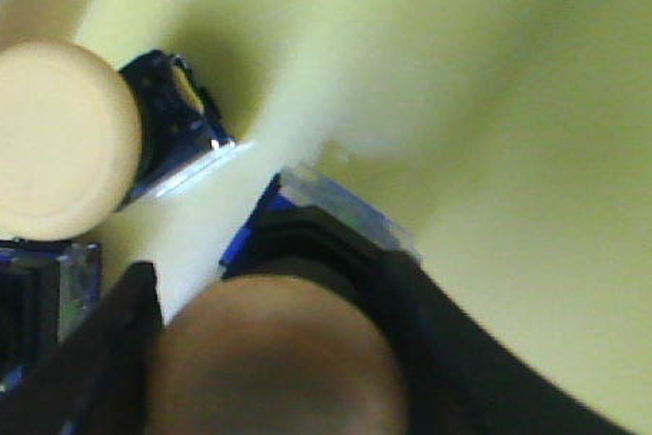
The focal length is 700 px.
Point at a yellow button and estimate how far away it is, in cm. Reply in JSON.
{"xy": [47, 126], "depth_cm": 13.1}
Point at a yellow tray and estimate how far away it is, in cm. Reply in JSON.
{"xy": [452, 0], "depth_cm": 18.9}
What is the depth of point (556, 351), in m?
0.181
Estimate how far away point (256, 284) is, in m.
0.093
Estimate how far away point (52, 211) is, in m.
0.130
